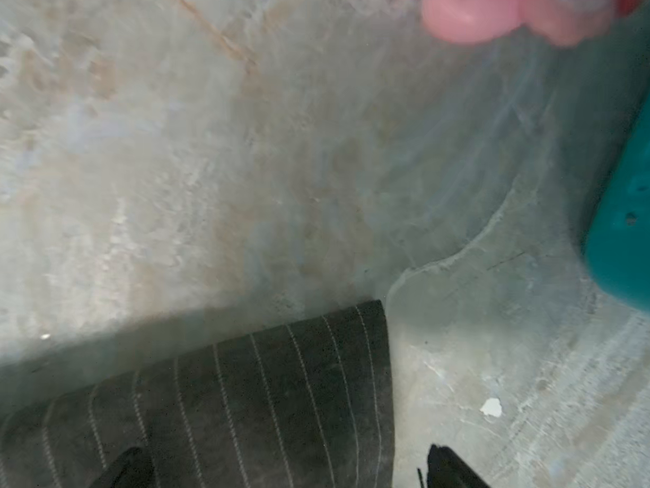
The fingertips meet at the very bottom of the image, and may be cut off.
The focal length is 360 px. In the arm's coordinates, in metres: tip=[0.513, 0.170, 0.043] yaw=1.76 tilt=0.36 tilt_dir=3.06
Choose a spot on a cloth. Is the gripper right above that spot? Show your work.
Cloth: pixel (230, 446)
Where the gripper would land: (276, 450)
Error right in the image ~ -0.013 m
Error up in the image ~ 0.001 m
Image right, in the arm's axes = (cos(yaw), sin(yaw)) = (cos(1.76), sin(1.76)) = (-0.188, 0.982)
Image up, in the arm's axes = (-sin(yaw), cos(yaw)) = (-0.982, -0.188)
Move = error right * image right + error up * image up = -0.013 * (-0.188, 0.982) + 0.001 * (-0.982, -0.188) = (0.001, -0.013) m
Target = tip + move = (0.513, 0.170) + (0.001, -0.013) = (0.514, 0.157) m
Length of the move = sqrt(0.001**2 + (-0.013)**2) = 0.013 m
Lined up (within 0.02 m)? 0.013 < 0.02, so yes
